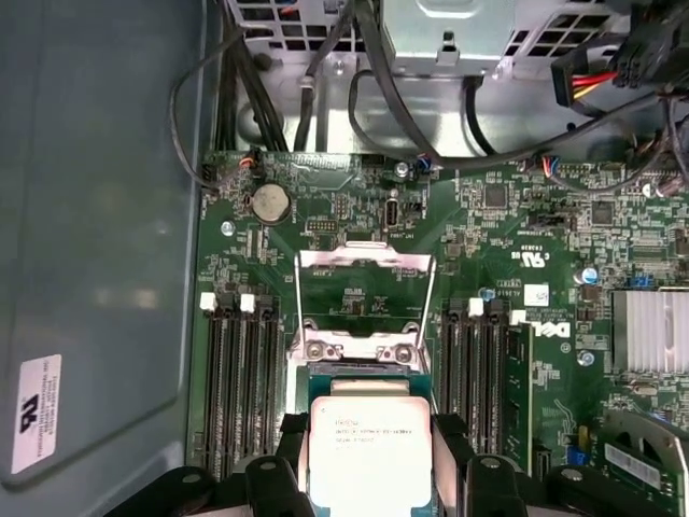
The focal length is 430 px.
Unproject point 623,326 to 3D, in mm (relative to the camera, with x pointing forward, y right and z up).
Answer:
(218, 144, -32)

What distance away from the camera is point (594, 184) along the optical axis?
0.232 metres

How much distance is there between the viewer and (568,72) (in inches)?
7.72

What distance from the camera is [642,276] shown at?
226mm

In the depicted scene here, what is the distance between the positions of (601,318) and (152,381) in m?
0.229

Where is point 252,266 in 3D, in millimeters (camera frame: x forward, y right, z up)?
(233, -50, -1)

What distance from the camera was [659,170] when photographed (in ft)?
0.746

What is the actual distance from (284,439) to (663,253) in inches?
8.79

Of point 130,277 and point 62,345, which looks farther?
point 130,277

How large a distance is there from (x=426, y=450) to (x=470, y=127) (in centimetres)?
17.6

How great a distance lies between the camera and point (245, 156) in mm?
218

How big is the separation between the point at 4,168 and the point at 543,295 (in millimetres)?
230

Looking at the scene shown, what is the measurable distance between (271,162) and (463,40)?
0.120 meters

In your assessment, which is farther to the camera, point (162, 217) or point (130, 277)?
point (162, 217)

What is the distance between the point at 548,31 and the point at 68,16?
218mm

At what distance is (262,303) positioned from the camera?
22.0 centimetres

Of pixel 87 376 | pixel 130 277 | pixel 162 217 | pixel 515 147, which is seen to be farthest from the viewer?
pixel 515 147

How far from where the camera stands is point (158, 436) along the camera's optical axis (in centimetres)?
20.0

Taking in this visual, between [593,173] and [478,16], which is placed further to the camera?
[593,173]

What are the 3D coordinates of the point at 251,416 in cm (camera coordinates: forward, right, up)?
(22.5, -4.9, -8.1)

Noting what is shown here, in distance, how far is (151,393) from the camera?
0.625ft

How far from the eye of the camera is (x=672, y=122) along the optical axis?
0.218m

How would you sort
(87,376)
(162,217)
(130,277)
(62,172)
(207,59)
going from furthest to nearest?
1. (207,59)
2. (162,217)
3. (130,277)
4. (87,376)
5. (62,172)
